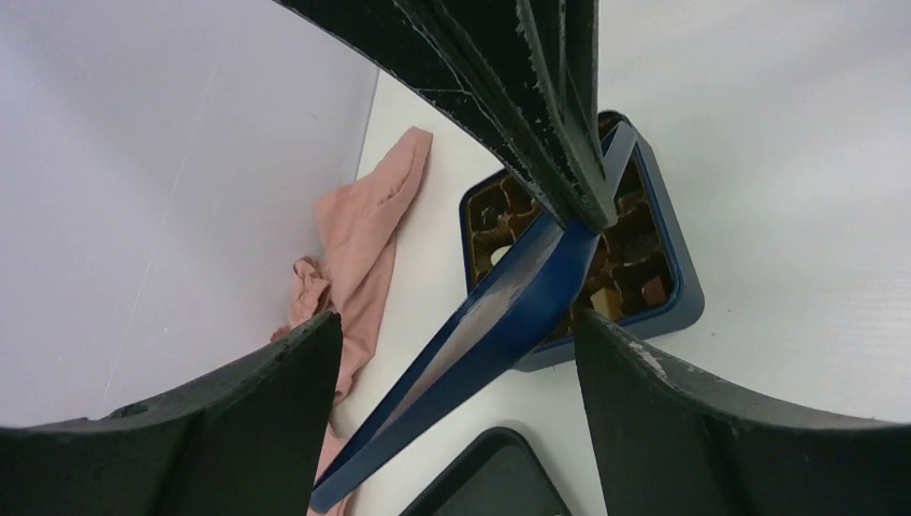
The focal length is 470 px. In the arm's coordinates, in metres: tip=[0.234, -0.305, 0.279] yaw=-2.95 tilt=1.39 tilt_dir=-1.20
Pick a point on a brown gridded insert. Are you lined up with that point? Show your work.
Brown gridded insert: pixel (627, 287)
Going straight down, the gripper lands at: (718, 399)
Error right in the picture ≈ -0.036 m
Error up in the picture ≈ 0.082 m
Picture right, in the arm's axes = (cos(yaw), sin(yaw)) = (cos(-2.95), sin(-2.95)) = (-0.982, -0.190)
Picture up, in the arm's axes = (-sin(yaw), cos(yaw)) = (0.190, -0.982)
Move = error right · picture right + error up · picture up = -0.036 · (-0.982, -0.190) + 0.082 · (0.190, -0.982) = (0.051, -0.074) m
Goal = tip + move = (0.234, -0.305) + (0.051, -0.074) = (0.285, -0.379) m
Length of the move = √(0.051² + (-0.074)²) = 0.090 m
Lined up (within 0.02 m)? 0.090 ≥ 0.02, so no
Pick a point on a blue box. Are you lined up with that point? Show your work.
Blue box: pixel (644, 255)
Going straight down, the gripper lands at: (718, 399)
Error right in the picture ≈ -0.019 m
Error up in the picture ≈ 0.105 m
Picture right, in the arm's axes = (cos(yaw), sin(yaw)) = (cos(-2.95), sin(-2.95)) = (-0.982, -0.190)
Picture up, in the arm's axes = (-sin(yaw), cos(yaw)) = (0.190, -0.982)
Move = error right · picture right + error up · picture up = -0.019 · (-0.982, -0.190) + 0.105 · (0.190, -0.982) = (0.039, -0.099) m
Goal = tip + move = (0.234, -0.305) + (0.039, -0.099) = (0.273, -0.404) m
Length of the move = √(0.039² + (-0.099)²) = 0.106 m
Lined up (within 0.02 m)? 0.106 ≥ 0.02, so no
